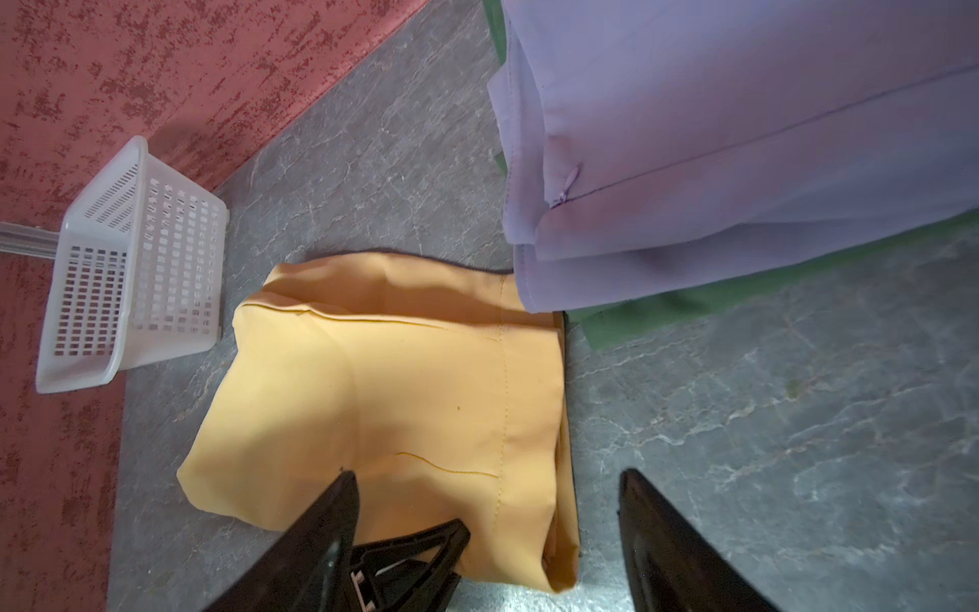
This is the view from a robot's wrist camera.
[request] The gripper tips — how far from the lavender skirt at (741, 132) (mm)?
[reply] approx. 152 millimeters
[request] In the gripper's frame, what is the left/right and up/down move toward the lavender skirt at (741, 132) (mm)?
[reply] right by 97 millimeters / up by 83 millimeters
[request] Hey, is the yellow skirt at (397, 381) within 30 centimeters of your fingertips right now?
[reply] yes
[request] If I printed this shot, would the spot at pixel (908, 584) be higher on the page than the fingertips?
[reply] no
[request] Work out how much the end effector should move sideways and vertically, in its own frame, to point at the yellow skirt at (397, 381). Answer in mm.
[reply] left by 68 millimeters / down by 83 millimeters
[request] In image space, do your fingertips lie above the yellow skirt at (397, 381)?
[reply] no
